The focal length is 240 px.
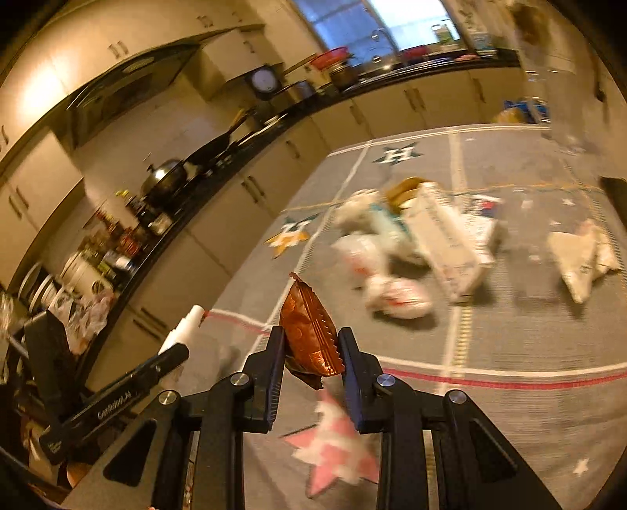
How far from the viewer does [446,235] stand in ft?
0.61

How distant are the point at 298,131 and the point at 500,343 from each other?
5.137 feet

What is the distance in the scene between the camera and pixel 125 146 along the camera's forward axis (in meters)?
0.98

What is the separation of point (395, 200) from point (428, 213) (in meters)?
0.11

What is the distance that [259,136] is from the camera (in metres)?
1.30

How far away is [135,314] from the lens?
0.72 metres

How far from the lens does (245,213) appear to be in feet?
3.65

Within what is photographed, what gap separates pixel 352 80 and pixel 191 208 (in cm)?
147.6

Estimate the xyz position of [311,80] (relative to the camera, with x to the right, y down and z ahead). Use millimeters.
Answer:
(15, -1386, 1347)

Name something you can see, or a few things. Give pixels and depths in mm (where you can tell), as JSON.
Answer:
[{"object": "reddish-brown snack wrapper", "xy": [309, 337], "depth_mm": 108}, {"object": "dark phone", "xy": [615, 192]}, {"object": "white carton", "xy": [447, 243], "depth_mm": 185}, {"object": "paper bag", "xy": [579, 258]}]

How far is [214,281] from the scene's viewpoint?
99.9cm

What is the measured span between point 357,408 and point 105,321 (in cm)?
93.2

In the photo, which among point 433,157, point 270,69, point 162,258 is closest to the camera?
point 433,157

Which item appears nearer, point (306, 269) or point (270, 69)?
point (306, 269)

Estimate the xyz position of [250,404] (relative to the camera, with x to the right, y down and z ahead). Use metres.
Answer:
(-0.019, 0.044, 0.069)

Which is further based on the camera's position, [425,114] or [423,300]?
[425,114]

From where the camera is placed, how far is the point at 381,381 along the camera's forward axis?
0.07 m

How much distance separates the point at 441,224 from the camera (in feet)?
0.62
